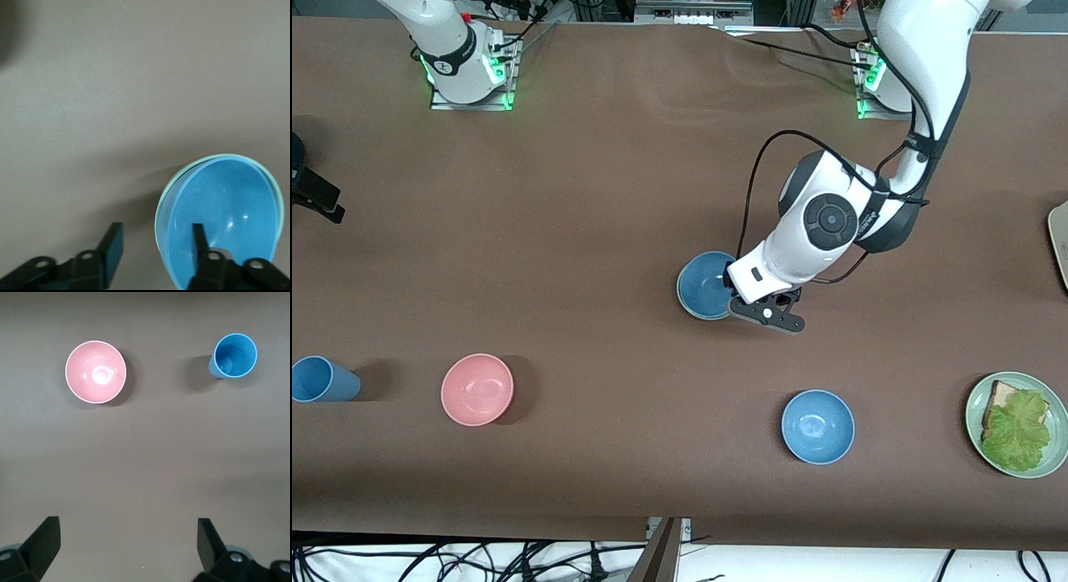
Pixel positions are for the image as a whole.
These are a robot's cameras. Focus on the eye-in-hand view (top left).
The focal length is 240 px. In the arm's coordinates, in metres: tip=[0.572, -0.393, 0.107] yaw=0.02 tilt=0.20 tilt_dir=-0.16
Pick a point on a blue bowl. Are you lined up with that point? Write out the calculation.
Blue bowl: pixel (230, 224)
Where the gripper would land: (145, 191)
Offset right in the picture ≈ 0.096 m
Offset up in the picture ≈ -0.042 m
Picture right, in the arm's axes = (cos(yaw), sin(yaw)) = (cos(0.02), sin(0.02)) = (1.000, 0.020)
Picture up, in the arm's axes = (-sin(yaw), cos(yaw)) = (-0.020, 1.000)
Move = offset right × picture right + offset up × picture up = 0.096 × (1.000, 0.020) + (-0.042) × (-0.020, 1.000) = (0.097, -0.040) m
New position = tip + move = (0.572, -0.393) + (0.097, -0.040) = (0.669, -0.433) m
Distance to move = √(0.097² + (-0.040)²) = 0.105 m
Lined up (within 0.02 m)? 0.105 ≥ 0.02, so no
